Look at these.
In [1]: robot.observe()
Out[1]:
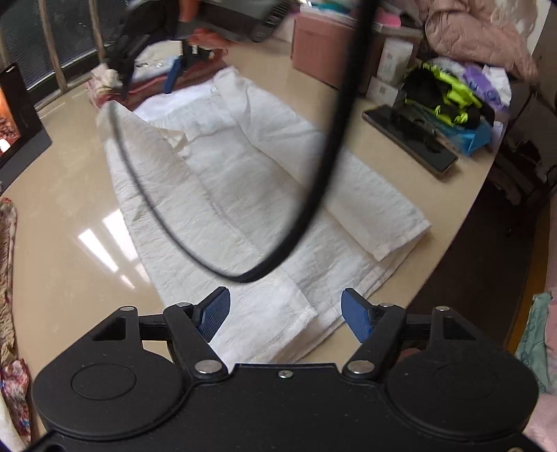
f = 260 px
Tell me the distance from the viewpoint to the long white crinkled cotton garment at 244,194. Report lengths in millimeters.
~249 millimeters.
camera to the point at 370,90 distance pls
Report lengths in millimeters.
~420 millimeters.
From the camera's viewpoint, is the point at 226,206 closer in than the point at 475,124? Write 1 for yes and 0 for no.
1
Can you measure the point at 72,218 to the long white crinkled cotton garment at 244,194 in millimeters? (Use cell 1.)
~202 millimeters.
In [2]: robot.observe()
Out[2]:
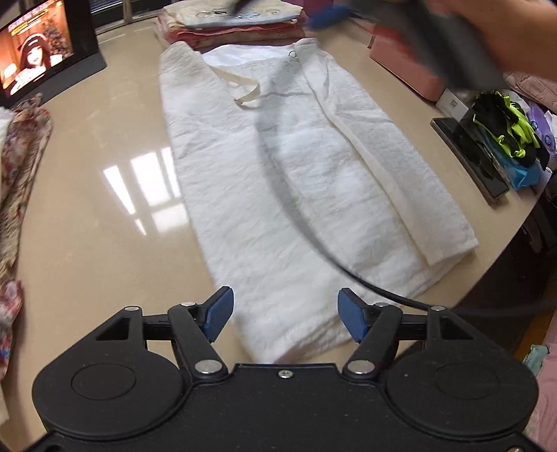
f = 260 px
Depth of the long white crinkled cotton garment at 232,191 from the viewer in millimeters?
~204 millimeters.
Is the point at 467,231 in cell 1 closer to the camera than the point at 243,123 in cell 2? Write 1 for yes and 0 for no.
0
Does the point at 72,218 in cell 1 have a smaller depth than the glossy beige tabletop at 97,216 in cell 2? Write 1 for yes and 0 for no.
0
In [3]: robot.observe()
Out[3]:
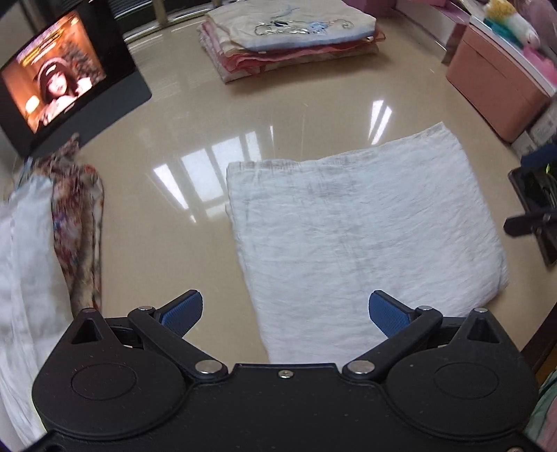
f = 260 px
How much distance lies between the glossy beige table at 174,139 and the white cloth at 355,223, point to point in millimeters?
~235 millimeters.
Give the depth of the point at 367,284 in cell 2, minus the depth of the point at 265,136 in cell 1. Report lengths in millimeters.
-103 millimeters.
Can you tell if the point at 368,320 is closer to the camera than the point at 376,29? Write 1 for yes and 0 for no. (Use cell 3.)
1
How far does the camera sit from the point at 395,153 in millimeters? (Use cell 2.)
~260 millimeters.
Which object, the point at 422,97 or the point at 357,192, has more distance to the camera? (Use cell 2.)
The point at 422,97.
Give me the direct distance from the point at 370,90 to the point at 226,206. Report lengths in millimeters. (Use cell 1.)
~369 millimeters.
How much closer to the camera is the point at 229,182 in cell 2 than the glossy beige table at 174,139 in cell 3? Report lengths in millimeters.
81 millimeters.
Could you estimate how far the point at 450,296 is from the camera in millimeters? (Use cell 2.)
~215 millimeters.
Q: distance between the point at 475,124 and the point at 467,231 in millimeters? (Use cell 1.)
~970 millimeters.
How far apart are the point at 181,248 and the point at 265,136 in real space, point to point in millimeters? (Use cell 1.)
~171 millimeters.
